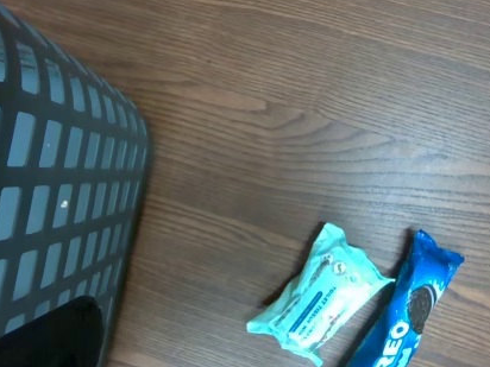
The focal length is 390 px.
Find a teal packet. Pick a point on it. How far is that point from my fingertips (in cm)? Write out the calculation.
Where the fingertips would meet: at (296, 319), depth ≈ 9.5 cm
Teal packet: at (339, 280), depth ≈ 35.7 cm
Ahead = object depth − fingertip depth = 35.7 − 9.5 = 26.2 cm
Right of the fingertips ≈ 3.7 cm
Down from the fingertips ≈ 5.7 cm
Distance = √(ahead² + right² + down²) = √(26.2² + 3.7² + 5.7²) = 27.1 cm
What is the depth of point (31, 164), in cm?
19.7
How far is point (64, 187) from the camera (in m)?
0.232
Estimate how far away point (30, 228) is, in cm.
20.8
